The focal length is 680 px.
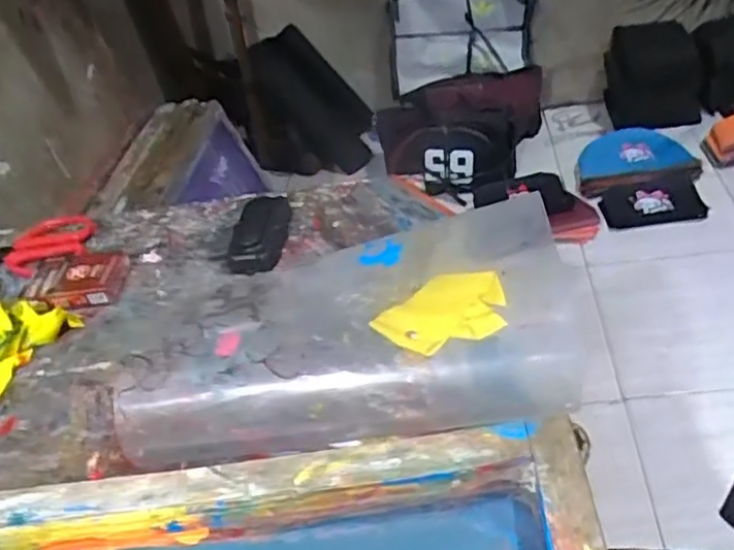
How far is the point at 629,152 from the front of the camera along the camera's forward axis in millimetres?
1597

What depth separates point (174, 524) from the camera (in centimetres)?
46.3

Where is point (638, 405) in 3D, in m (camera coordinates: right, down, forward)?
(0.485, 0.233, 1.172)

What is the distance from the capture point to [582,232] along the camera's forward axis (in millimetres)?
1499

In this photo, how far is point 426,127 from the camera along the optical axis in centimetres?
166.1

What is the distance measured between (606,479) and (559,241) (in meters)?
0.56

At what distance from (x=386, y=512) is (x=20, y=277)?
0.49 meters

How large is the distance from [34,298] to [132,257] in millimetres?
97

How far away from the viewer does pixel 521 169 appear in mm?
1649

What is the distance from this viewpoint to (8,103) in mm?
967

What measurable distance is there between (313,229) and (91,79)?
24.27 inches

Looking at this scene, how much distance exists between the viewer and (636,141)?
5.345 ft

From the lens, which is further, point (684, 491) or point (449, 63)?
point (449, 63)

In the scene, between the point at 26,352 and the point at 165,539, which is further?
the point at 26,352

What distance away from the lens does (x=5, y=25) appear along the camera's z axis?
0.95m

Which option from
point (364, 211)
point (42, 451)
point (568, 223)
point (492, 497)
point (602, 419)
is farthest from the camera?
point (568, 223)

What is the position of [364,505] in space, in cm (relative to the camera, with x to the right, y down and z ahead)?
(-0.1, 15.0, 44.4)

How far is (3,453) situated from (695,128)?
167.5 cm

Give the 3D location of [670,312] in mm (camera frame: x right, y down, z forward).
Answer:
(615, 75, 1323)

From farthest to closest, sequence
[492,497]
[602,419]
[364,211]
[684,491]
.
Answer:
[602,419]
[684,491]
[364,211]
[492,497]

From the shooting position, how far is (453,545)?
424 mm

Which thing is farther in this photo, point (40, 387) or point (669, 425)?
point (669, 425)

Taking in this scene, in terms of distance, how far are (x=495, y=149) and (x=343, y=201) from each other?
1011mm
